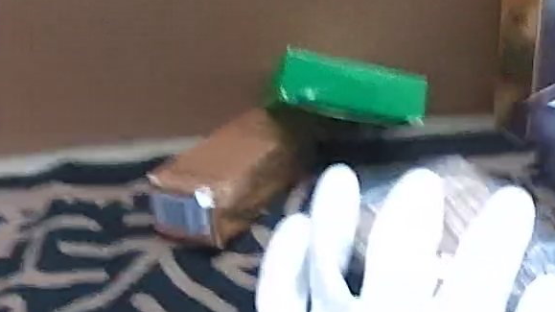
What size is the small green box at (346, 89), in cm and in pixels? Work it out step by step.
Physical span: about 6.2 cm
Opposite edges: (275, 74), (425, 106)
Span in pixels = sqrt((425 - 275)^2 + (106 - 74)^2) = 153 px
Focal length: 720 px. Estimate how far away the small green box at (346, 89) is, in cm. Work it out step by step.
Distance from the camera = focal length * physical span / span in pixels = 720 * 6.2 / 153 = 29.2 cm
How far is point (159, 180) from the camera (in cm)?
25.7
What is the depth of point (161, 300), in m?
0.24
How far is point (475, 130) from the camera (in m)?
0.34
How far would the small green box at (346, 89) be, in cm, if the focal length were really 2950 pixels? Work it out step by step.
Distance from the camera = focal length * physical span / span in pixels = 2950 * 6.2 / 153 = 119.5 cm
